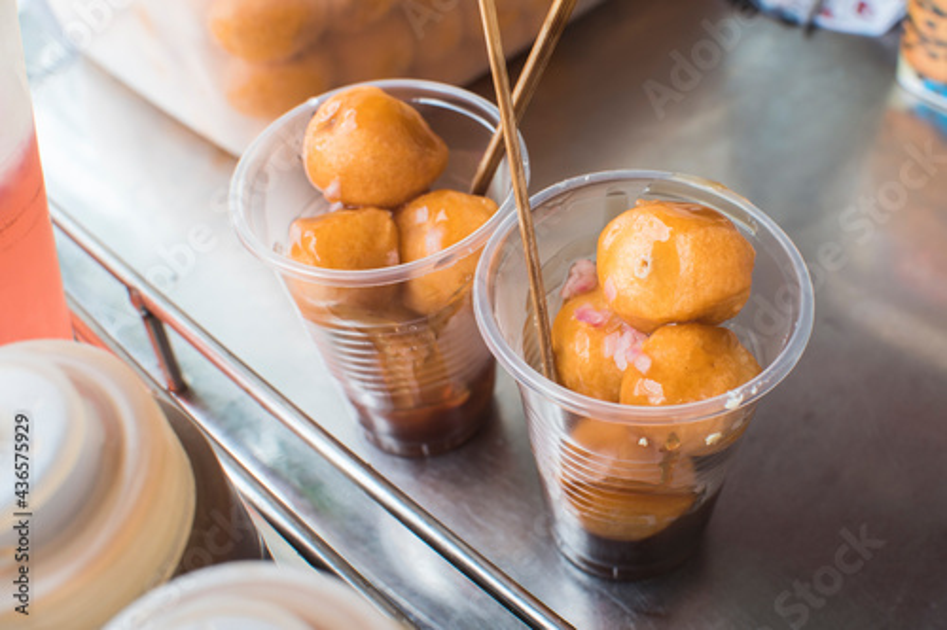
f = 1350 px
depth to the orange battered ball located at <675, 265> = 0.371m
the clear plastic cup located at <625, 447> observed depth = 0.375m
the clear plastic cup located at <625, 447> tip-to-tip length = 0.120m
